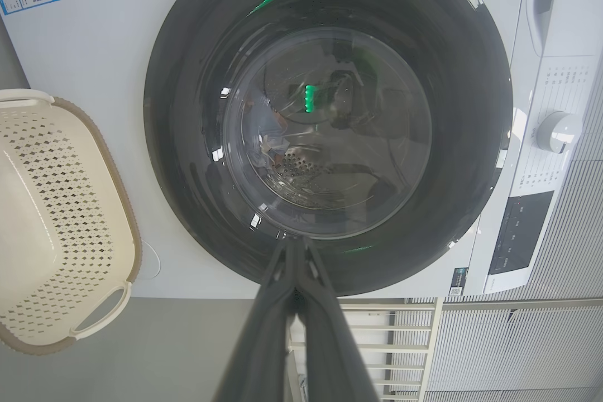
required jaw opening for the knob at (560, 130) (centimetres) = 5.4
